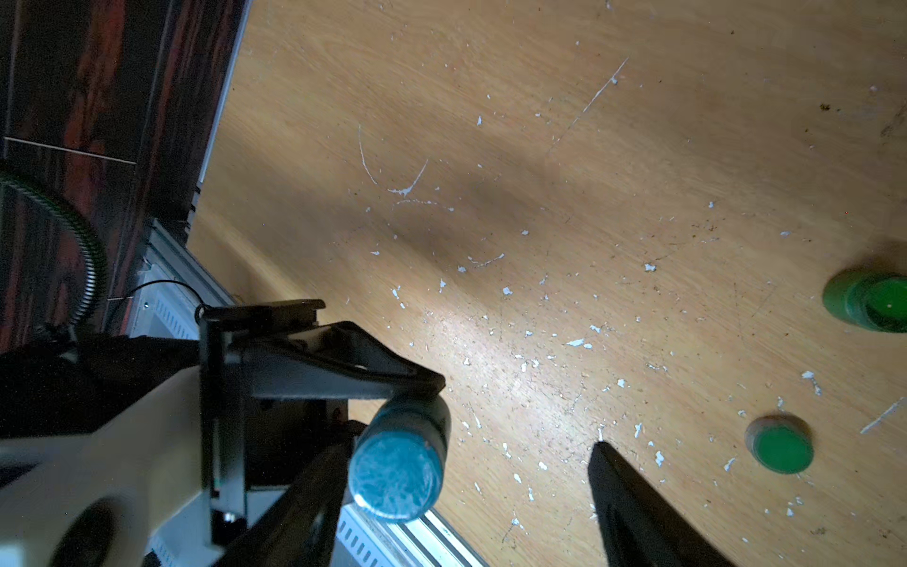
To center the round blue lid on the tool axis, the gripper moves 2.2 centimetres to the left and 1.1 centimetres down.
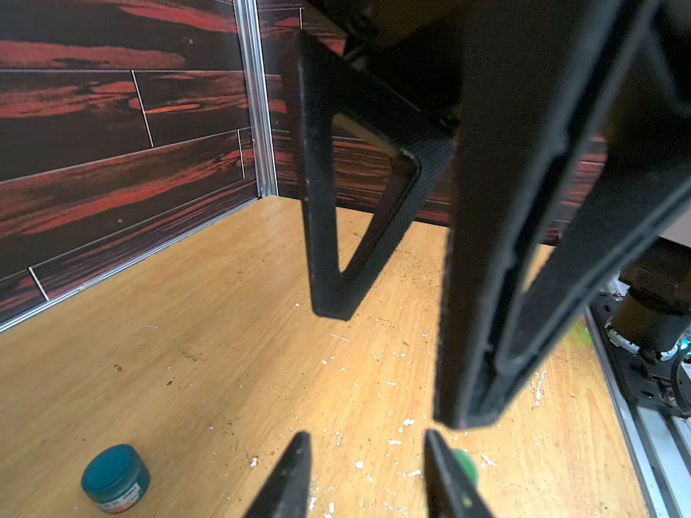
To center the lidless green paint jar on the tool axis, the gripper moves 17.4 centimetres to the left and 13.2 centimetres down.
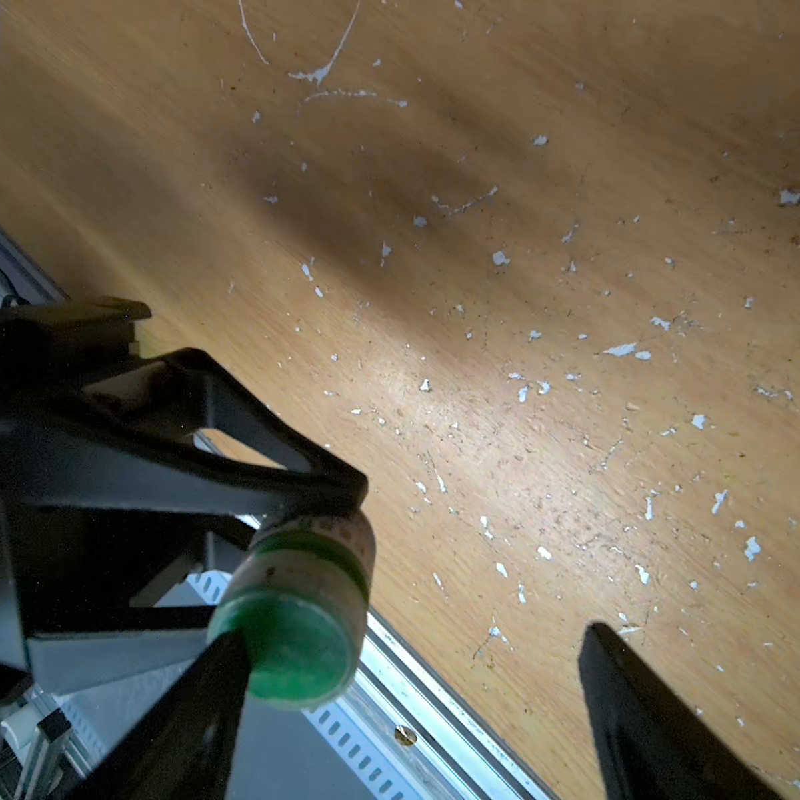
To center the paint jar on the tool axis, the gripper moves 2.2 centimetres to the left and 1.3 centimetres up.
